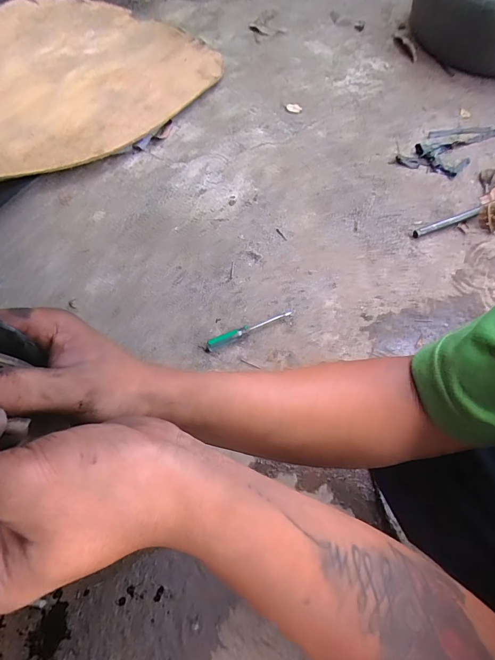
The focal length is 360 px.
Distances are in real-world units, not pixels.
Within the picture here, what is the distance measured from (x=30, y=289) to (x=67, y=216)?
0.680 ft

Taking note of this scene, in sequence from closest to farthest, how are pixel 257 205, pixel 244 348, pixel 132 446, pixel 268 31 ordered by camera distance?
pixel 132 446, pixel 244 348, pixel 257 205, pixel 268 31

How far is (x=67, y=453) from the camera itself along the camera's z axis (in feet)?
0.452

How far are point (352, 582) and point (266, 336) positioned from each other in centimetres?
57.1

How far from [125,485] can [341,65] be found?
1.330 metres

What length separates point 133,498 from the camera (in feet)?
0.467

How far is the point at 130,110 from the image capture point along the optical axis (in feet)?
3.257

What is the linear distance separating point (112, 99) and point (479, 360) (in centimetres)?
114.1

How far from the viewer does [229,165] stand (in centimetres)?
95.0

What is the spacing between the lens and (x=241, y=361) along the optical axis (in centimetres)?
71.6

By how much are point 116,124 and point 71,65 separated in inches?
14.93

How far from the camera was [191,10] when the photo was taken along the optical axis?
4.194ft

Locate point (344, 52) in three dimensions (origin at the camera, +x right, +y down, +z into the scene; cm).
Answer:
(30.6, -87.2, 114.2)

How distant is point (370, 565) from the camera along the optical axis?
184 millimetres

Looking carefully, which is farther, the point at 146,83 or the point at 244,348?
the point at 146,83

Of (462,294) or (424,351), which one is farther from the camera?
(462,294)

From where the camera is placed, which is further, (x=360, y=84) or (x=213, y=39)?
(x=213, y=39)

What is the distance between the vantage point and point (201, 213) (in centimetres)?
88.8

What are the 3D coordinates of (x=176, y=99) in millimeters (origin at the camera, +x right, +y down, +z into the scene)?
(-201, -650, 1024)

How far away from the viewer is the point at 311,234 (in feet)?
2.801

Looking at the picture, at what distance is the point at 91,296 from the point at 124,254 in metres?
0.126

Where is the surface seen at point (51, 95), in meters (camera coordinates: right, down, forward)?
(-0.559, -0.670, 1.034)

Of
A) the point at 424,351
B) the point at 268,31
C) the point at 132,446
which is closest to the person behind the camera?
the point at 132,446
